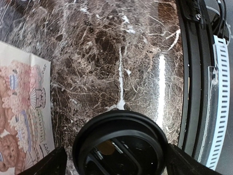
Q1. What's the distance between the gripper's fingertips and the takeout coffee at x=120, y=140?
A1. roughly 1.5 centimetres

